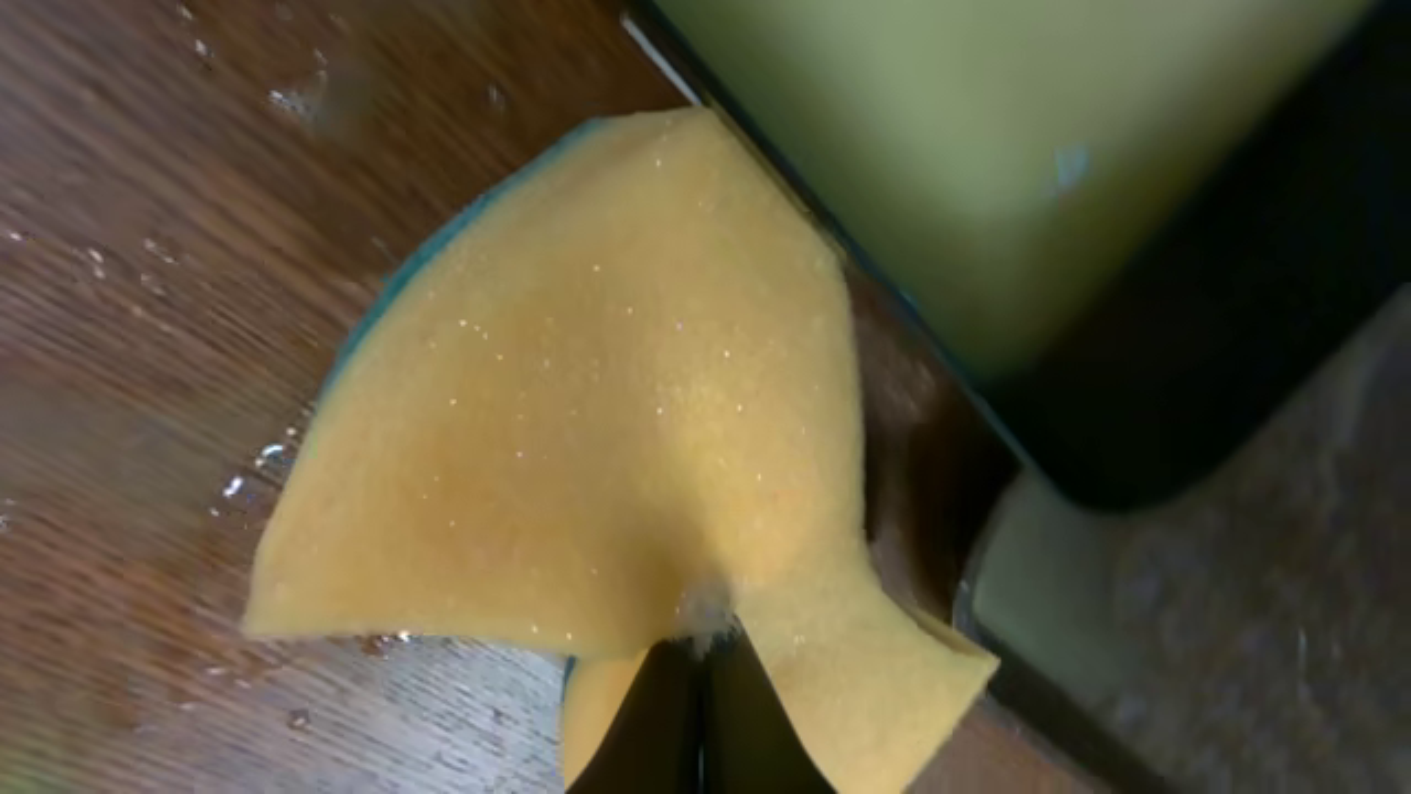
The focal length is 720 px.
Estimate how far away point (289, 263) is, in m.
0.099
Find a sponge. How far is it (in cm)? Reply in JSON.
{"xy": [580, 462], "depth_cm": 11.5}
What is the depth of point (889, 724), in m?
0.142
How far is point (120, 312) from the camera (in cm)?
9.5
